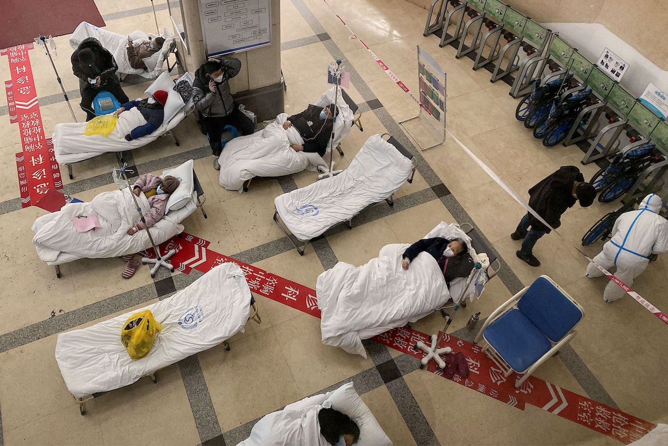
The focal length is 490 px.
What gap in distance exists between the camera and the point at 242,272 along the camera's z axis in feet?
16.2

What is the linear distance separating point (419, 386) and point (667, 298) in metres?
3.08

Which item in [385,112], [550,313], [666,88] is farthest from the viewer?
[385,112]

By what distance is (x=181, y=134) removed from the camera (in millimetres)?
6746

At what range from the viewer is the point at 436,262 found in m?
5.07

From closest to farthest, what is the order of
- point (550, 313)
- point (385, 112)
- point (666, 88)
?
point (550, 313) < point (666, 88) < point (385, 112)

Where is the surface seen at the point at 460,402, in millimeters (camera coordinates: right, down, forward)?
(1201, 1709, 4691)

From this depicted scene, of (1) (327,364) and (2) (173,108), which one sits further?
(2) (173,108)

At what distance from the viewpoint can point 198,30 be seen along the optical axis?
5.66 m

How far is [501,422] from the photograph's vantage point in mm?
4605

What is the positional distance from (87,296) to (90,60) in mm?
2964

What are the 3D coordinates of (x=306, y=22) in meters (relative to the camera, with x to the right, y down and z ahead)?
(-0.49, -3.50, 8.60)

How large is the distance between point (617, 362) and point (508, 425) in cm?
141

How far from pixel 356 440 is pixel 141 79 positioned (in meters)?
6.10

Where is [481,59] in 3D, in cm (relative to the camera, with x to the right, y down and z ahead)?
(241, -268, 809)

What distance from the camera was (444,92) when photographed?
619 cm

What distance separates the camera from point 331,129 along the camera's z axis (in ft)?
20.6

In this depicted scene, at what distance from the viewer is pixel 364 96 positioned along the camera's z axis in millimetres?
7434

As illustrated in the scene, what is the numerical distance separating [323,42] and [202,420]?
6.20 m

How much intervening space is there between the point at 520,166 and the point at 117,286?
206 inches

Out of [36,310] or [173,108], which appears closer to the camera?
[36,310]

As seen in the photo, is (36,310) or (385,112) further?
(385,112)

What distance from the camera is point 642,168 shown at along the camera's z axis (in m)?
5.93
